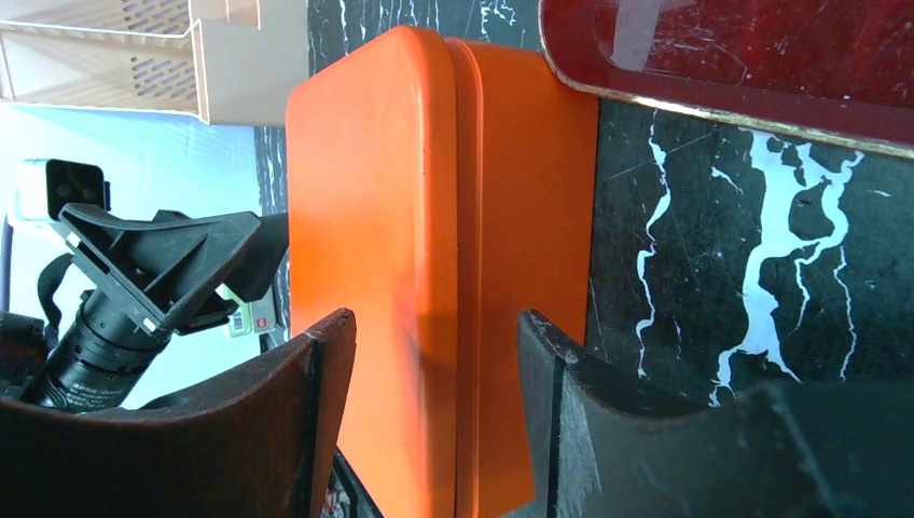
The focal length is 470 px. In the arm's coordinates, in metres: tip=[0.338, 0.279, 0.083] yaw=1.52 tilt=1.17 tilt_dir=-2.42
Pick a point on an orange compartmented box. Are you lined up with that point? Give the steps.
Orange compartmented box: at (442, 135)
Going straight down, the gripper lands at: (436, 318)
Offset right in the image ≈ 0.003 m
Offset up in the image ≈ 0.056 m
Image right, in the arm's axes = (cos(yaw), sin(yaw)) = (cos(1.52), sin(1.52)) = (0.051, 0.999)
Image up, in the arm's axes = (-sin(yaw), cos(yaw)) = (-0.999, 0.051)
Move = offset right × image right + offset up × image up = 0.003 × (0.051, 0.999) + 0.056 × (-0.999, 0.051) = (-0.056, 0.006) m
New position = tip + move = (0.338, 0.279) + (-0.056, 0.006) = (0.282, 0.285) m
Length of the move = √((-0.056)² + 0.006²) = 0.056 m
Lined up (within 0.02 m)? 0.056 ≥ 0.02, so no
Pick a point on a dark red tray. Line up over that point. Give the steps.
Dark red tray: at (794, 67)
Going straight down, the gripper lands at: (436, 318)
Offset right in the image ≈ 0.070 m
Offset up in the image ≈ 0.071 m
Image right, in the arm's axes = (cos(yaw), sin(yaw)) = (cos(1.52), sin(1.52)) = (0.051, 0.999)
Image up, in the arm's axes = (-sin(yaw), cos(yaw)) = (-0.999, 0.051)
Move = offset right × image right + offset up × image up = 0.070 × (0.051, 0.999) + 0.071 × (-0.999, 0.051) = (-0.067, 0.074) m
New position = tip + move = (0.338, 0.279) + (-0.067, 0.074) = (0.271, 0.353) m
Length of the move = √((-0.067)² + 0.074²) = 0.100 m
Lined up before moving (within 0.02 m)? 0.100 ≥ 0.02, so no
